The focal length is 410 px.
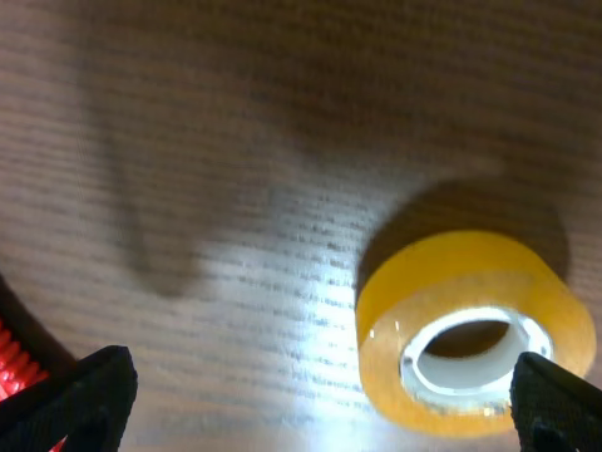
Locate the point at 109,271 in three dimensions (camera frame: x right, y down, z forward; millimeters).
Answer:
(-52, 12, 113)

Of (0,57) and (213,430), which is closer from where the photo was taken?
(0,57)

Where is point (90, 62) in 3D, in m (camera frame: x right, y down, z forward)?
(-0.045, -0.035, 0.090)

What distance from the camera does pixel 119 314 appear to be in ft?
0.39

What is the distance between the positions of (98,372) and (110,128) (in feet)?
0.17

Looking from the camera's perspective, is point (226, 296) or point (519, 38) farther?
point (226, 296)

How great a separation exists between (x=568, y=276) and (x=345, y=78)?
0.260 feet

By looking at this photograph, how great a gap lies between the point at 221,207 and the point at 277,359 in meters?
0.05

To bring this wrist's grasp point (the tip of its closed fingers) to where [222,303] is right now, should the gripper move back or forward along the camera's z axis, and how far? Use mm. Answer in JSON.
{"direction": "forward", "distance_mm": 20}

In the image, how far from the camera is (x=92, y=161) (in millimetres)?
99

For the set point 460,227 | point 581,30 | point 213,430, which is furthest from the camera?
point 213,430

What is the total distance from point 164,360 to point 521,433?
9.9 cm

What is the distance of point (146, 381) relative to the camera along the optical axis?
0.13 metres

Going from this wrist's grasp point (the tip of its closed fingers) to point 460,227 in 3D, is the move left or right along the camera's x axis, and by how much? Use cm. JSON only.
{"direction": "right", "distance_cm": 3.7}

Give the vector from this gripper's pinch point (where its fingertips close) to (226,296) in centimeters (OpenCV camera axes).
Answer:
(-2.4, -1.4, 1.9)

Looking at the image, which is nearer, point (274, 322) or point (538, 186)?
point (538, 186)

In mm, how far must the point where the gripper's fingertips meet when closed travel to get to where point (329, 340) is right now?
24

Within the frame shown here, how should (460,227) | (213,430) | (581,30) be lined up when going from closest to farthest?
(581,30)
(460,227)
(213,430)

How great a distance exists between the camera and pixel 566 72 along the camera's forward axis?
8.4 cm

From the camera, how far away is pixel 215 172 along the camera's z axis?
0.10 metres

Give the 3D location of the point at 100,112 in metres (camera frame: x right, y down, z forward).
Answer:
(-0.045, -0.026, 0.094)

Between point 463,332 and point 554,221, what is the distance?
0.04 meters

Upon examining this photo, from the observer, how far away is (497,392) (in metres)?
0.10

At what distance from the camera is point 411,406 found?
101 mm

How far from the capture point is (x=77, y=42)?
0.09m

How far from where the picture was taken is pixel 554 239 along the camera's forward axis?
10.1 centimetres

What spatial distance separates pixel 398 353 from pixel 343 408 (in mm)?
48
